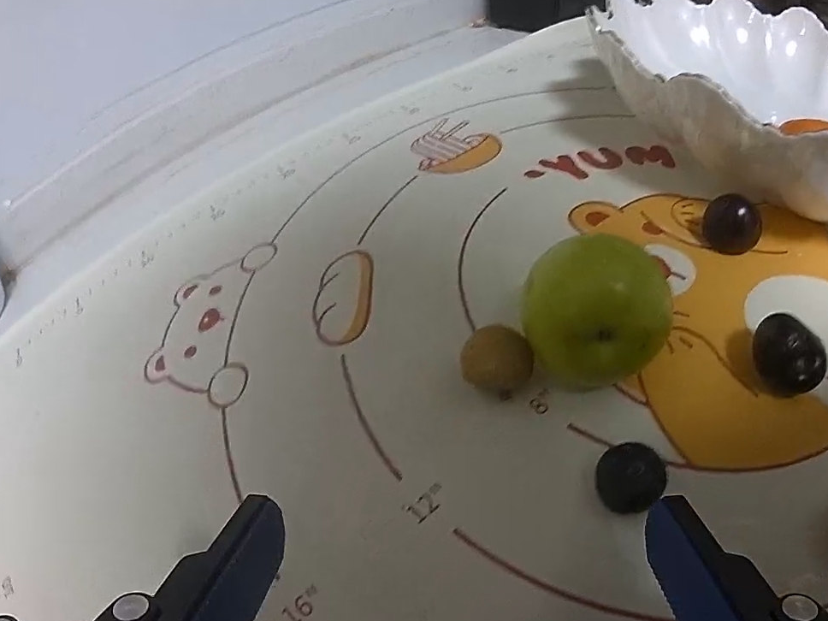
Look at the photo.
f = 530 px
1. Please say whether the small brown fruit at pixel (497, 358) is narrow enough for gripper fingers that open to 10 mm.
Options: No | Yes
No
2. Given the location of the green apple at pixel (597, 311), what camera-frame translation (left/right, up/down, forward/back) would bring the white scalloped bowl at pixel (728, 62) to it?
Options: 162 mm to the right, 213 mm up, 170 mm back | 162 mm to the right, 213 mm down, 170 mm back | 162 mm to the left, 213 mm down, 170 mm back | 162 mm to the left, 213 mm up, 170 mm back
162 mm to the left, 213 mm down, 170 mm back
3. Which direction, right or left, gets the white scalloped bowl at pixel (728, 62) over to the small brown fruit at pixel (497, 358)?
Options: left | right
left
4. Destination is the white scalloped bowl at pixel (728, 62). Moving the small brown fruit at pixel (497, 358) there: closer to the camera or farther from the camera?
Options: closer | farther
farther
